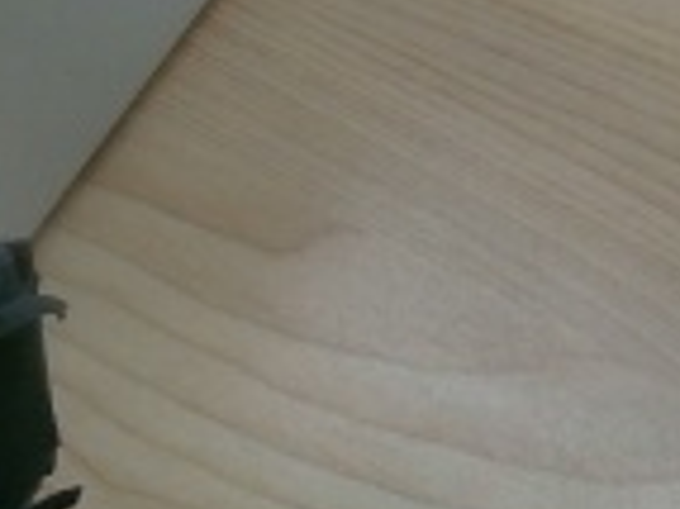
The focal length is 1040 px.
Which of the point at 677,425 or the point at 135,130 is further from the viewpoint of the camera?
the point at 135,130

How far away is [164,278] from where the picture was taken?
0.211 metres

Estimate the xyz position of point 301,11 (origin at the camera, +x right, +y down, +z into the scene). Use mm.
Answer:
(-8, -54, 232)

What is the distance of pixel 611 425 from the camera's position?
190mm

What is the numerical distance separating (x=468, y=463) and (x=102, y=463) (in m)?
0.068

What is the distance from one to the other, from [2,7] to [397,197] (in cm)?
8.3

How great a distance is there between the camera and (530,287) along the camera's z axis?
0.661ft

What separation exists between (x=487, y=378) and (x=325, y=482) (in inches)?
1.41

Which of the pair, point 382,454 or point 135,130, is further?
point 135,130

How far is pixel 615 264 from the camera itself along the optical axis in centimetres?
20.1

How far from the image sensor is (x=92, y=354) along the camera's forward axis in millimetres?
207

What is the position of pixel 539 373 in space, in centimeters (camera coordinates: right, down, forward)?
(3.8, 2.3, 19.5)

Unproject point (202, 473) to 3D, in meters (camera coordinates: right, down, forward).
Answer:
(-0.025, 0.040, 0.196)

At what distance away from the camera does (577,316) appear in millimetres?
198

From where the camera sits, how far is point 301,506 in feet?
0.627

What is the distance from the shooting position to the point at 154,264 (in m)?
0.213

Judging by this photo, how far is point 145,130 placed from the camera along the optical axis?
22.5 cm
